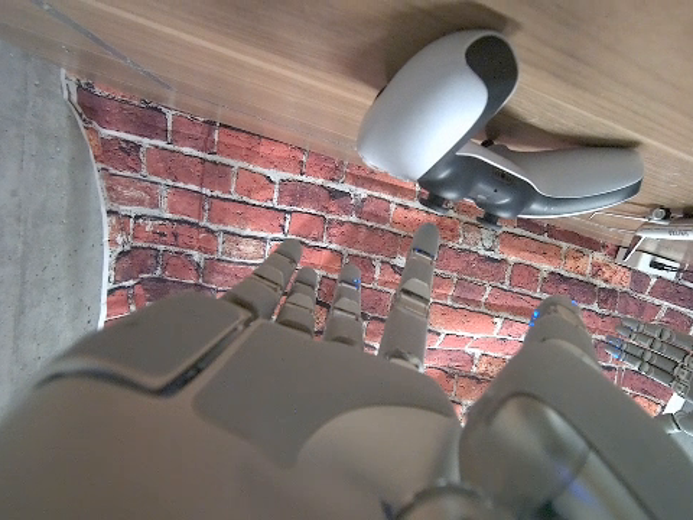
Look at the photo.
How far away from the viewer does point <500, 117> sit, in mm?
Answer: 183
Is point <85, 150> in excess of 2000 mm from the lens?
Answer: Nope.
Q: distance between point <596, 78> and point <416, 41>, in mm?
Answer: 70
